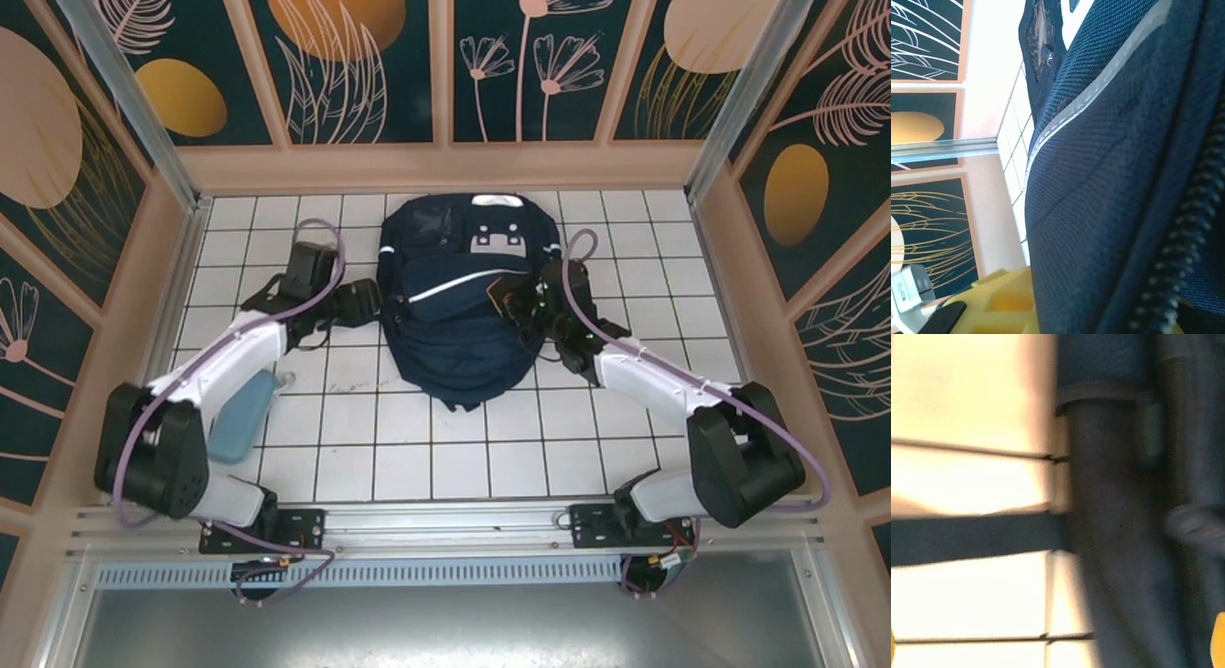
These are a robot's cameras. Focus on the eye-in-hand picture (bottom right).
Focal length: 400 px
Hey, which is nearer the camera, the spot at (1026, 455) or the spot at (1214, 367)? The spot at (1214, 367)
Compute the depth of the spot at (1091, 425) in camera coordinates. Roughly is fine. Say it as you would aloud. Two hundred one millimetres
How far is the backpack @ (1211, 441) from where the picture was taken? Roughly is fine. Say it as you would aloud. One hundred sixty-six millimetres
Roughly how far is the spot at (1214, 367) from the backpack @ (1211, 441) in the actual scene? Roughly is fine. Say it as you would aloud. Thirty-nine millimetres
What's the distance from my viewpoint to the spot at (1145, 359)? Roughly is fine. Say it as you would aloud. Two hundred three millimetres
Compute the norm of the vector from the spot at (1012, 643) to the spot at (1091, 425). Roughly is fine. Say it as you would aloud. One hundred twenty millimetres
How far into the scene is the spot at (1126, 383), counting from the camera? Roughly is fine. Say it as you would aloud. One hundred ninety-nine millimetres
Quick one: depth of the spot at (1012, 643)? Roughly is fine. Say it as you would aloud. Two hundred eleven millimetres
